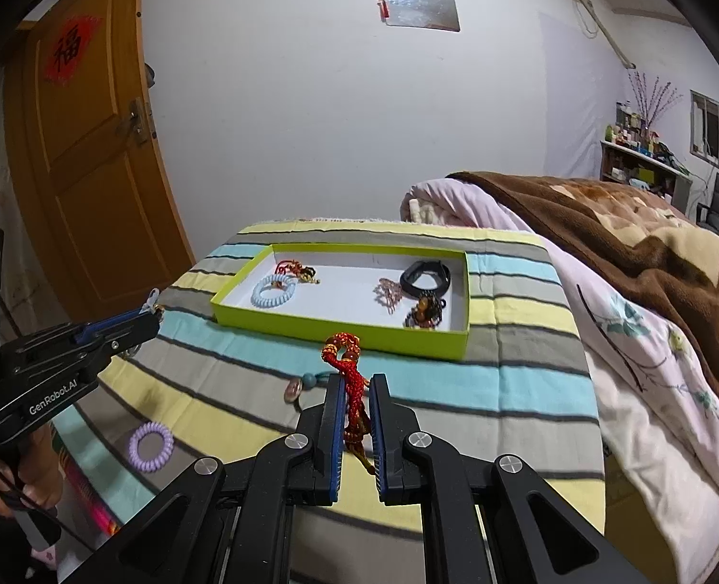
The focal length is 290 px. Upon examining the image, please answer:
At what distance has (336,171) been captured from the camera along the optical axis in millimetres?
1319

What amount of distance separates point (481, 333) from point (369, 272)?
169mm

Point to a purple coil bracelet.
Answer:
(150,446)

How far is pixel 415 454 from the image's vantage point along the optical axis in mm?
67

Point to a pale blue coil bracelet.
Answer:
[273, 291]

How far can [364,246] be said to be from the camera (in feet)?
1.263

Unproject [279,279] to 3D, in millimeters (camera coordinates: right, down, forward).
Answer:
(-102, -17, 366)

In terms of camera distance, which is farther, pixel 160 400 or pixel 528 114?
pixel 528 114

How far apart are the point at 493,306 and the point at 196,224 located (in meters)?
1.447

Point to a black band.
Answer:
(426,278)

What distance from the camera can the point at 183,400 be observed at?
0.234 metres

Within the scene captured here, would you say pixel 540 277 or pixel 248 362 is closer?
pixel 248 362

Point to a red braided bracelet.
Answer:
[348, 366]

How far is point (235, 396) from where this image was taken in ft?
0.784

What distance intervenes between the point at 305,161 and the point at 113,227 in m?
0.922

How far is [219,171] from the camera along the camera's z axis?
1194 mm

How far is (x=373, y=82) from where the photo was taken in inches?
43.40

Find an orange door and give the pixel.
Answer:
(93, 156)

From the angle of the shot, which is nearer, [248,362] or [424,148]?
[248,362]

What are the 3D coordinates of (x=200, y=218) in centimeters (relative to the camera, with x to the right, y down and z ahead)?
(-79.6, -38.0, 129.7)

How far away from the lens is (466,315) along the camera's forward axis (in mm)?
259

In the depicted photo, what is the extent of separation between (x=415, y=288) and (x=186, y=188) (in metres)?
1.362

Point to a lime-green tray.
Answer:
(334, 327)
